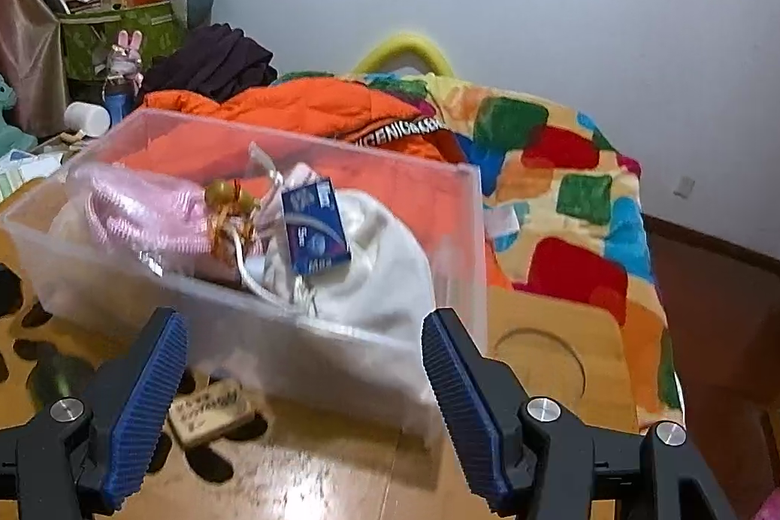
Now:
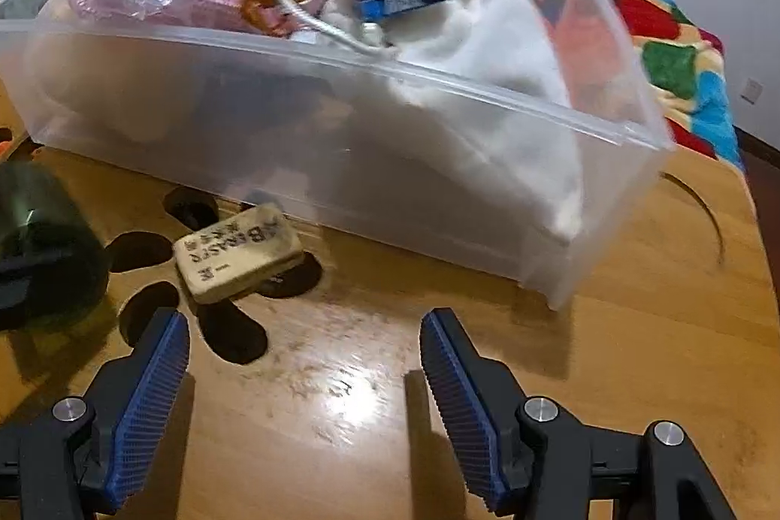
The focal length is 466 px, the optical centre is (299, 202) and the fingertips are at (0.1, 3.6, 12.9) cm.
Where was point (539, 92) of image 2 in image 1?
[408, 320]
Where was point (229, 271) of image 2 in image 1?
[206, 426]
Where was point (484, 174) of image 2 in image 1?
[370, 372]
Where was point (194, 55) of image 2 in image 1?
[180, 293]
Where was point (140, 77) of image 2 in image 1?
[140, 296]
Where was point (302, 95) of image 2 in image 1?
[251, 319]
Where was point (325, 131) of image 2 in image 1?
[266, 337]
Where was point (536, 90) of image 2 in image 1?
[406, 318]
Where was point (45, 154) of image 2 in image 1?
[55, 322]
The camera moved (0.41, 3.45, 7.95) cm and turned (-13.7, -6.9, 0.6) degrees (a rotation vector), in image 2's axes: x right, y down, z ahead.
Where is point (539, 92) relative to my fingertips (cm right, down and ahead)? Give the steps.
Match in image 1: (408, 320)
Lens distortion: too large to triangulate
Depth ≈ 11.8 cm
Right of the camera ≈ 6.9 cm
Down from the camera ≈ -3.2 cm
From the fingertips = (right, down, depth) - fingertips = (6.9, -3.2, 11.8) - (0.1, 3.6, 12.9) = (6.8, -6.8, -1.1) cm
Would the fingertips close on that exact spot? no
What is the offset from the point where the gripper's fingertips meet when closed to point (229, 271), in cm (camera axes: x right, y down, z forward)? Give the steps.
Match in image 1: (206, 426)
Lens distortion: too large to triangulate
Depth ≈ 14.6 cm
Right of the camera = (x - centre x) × depth / focal length = (229 - 299) × 14.6 / 466 = -2.2 cm
Down from the camera = (y - centre y) × depth / focal length = (271 - 202) × 14.6 / 466 = 2.2 cm
From the fingertips = (right, down, depth) - fingertips = (-2.2, 2.2, 14.6) - (0.1, 3.6, 12.9) = (-2.3, -1.4, 1.7) cm
Would the fingertips close on that exact spot? no
